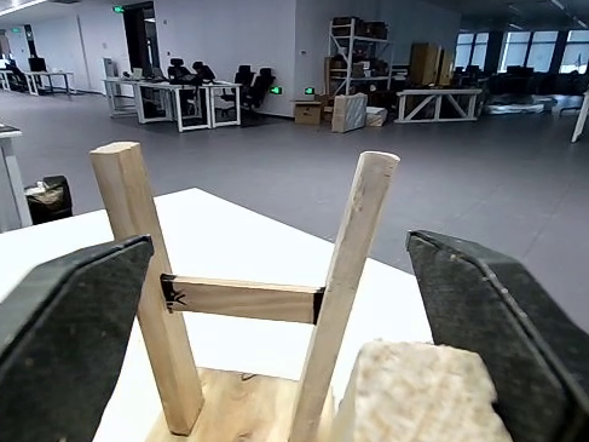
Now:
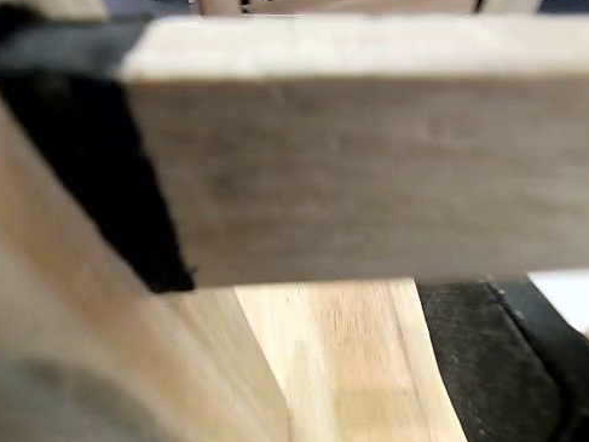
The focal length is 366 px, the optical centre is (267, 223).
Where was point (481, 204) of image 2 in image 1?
out of view
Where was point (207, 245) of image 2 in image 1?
out of view
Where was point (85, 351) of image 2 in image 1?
out of view
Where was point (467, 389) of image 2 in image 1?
on the gripper
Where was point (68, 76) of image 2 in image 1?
out of view
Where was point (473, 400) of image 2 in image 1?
on the gripper
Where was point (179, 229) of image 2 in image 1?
out of view
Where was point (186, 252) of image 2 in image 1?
out of view
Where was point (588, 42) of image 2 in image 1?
out of view
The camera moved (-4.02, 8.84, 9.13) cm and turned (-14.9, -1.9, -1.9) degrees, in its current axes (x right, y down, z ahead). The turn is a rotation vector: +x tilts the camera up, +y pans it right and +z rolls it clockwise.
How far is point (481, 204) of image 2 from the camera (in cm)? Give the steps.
Match in image 1: out of view, so can't triangulate
Depth ≈ 5.0 cm
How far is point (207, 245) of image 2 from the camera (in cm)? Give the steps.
Match in image 1: out of view, so can't triangulate
Depth ≈ 5.1 cm
